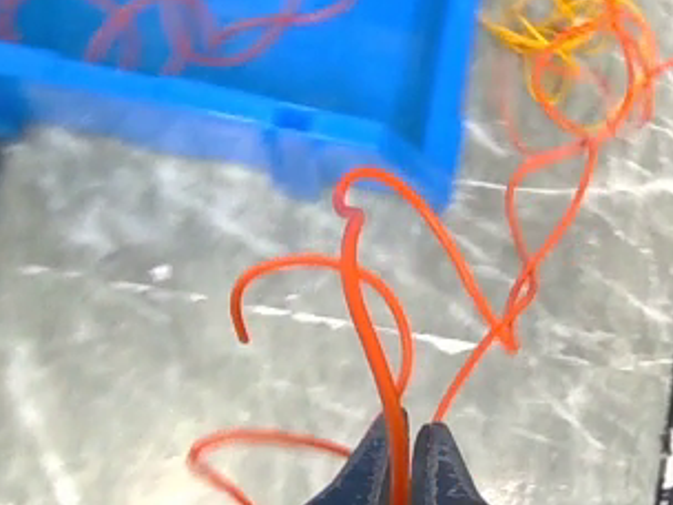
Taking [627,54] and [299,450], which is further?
[627,54]

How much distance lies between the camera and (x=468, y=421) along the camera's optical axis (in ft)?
1.347

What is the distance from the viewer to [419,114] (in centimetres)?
43.0

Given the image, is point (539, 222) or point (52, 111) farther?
point (539, 222)

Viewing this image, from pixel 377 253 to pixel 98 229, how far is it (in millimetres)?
129

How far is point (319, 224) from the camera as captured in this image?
1.388 feet

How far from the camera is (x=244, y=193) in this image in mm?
424

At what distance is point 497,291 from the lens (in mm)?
421

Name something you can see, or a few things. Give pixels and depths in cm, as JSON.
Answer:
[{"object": "blue bin", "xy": [412, 45], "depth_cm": 43.6}, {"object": "table", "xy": [102, 357], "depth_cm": 41.1}]

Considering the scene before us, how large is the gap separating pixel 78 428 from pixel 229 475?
7.1cm

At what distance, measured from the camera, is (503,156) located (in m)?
0.431

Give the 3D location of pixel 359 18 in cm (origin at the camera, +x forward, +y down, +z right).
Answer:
(43.6, -11.3, 1.3)

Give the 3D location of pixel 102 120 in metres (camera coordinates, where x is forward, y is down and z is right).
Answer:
(0.393, -0.055, -0.098)

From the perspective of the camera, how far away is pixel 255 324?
1.362 ft

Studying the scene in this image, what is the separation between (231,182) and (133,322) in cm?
7.9

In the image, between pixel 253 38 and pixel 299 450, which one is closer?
pixel 299 450

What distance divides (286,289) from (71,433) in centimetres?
11.7

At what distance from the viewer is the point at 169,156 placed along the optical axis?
16.78 inches
